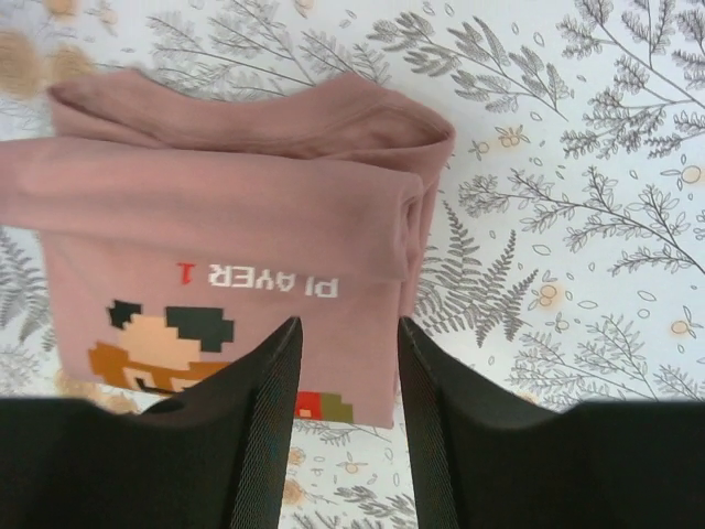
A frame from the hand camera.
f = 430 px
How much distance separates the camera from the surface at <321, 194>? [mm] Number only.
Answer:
205
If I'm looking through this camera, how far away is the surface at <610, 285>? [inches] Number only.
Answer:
9.9
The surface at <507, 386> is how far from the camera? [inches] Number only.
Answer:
11.2
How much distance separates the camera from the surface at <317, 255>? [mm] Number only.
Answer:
208
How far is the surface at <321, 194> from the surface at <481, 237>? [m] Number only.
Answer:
0.104
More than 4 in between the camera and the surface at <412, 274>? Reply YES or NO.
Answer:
YES.
